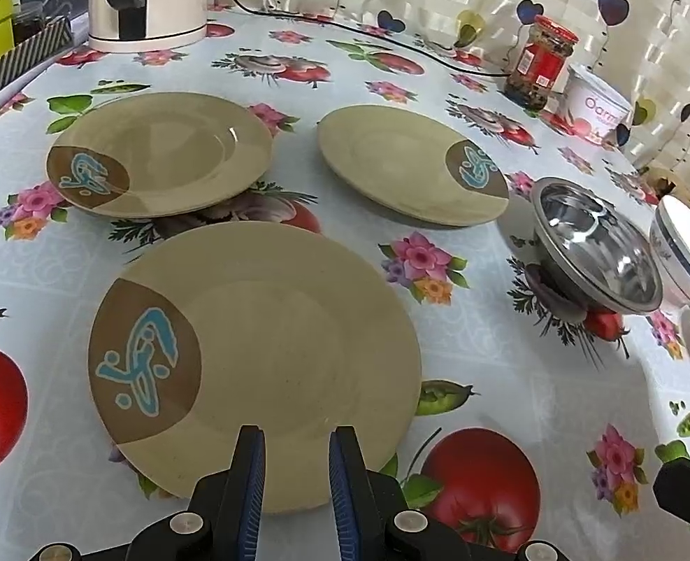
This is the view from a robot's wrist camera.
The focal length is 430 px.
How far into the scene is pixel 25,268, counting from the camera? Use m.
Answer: About 0.188 meters.
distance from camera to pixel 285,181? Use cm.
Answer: 27.9 centimeters or so.
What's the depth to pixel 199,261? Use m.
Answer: It's about 0.207 meters away.
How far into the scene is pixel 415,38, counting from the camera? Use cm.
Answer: 60.7 centimeters or so.
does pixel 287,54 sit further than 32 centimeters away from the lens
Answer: yes
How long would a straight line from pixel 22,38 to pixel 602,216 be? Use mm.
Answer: Roughly 627 millimeters in a straight line.
